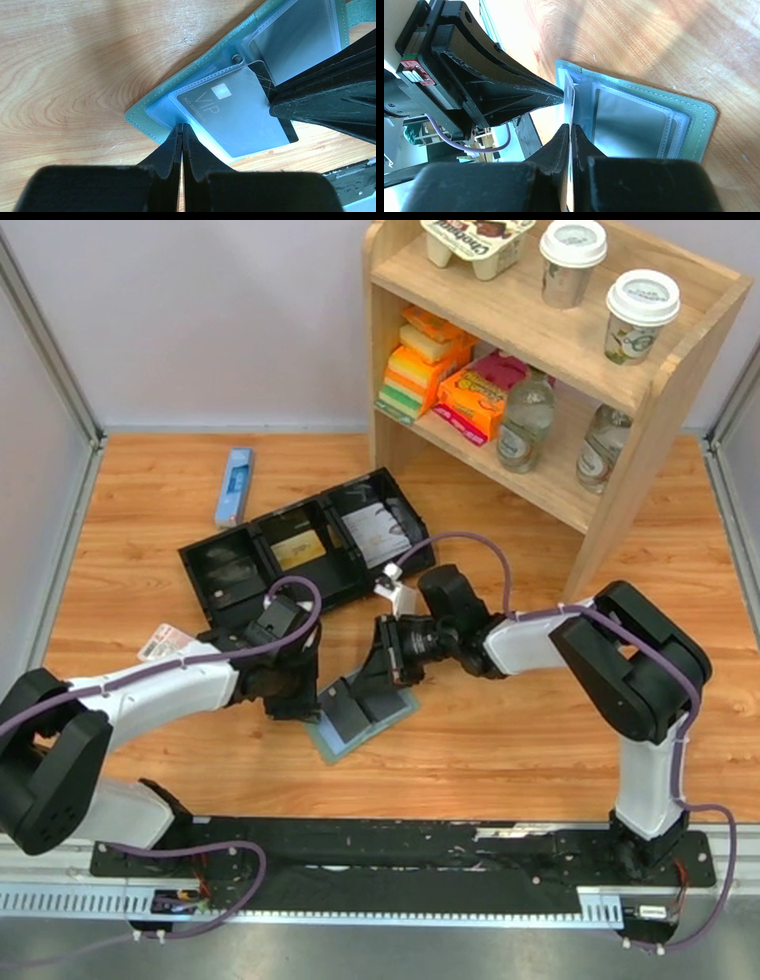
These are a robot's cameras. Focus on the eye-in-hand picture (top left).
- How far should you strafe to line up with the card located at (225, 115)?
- 2.9 cm right
